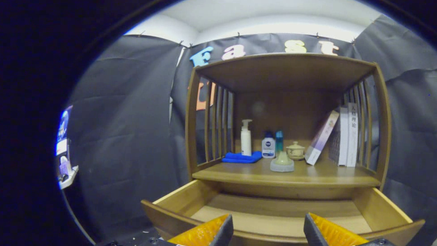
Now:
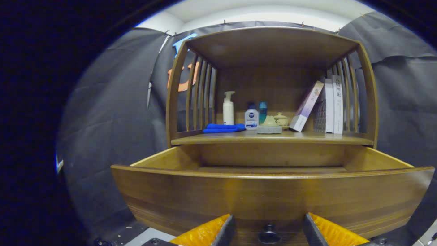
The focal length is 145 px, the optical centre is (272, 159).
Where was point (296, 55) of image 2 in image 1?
[311, 81]
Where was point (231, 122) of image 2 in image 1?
[248, 152]
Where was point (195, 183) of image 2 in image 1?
hidden
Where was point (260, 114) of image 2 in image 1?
[276, 143]
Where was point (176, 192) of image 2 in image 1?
hidden
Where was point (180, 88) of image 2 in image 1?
[200, 106]
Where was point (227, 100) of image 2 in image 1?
[244, 128]
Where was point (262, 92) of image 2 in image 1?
[279, 118]
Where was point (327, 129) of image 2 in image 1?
[340, 161]
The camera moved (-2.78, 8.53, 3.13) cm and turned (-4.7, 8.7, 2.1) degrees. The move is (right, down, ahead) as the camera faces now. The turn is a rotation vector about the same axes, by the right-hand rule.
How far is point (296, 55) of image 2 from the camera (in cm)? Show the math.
In image 1: (311, 81)
Lens distortion: too large to triangulate
Depth ≈ 42.1 cm
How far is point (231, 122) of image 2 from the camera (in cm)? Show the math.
In image 1: (248, 152)
Lens distortion: too large to triangulate
Depth ≈ 56.3 cm
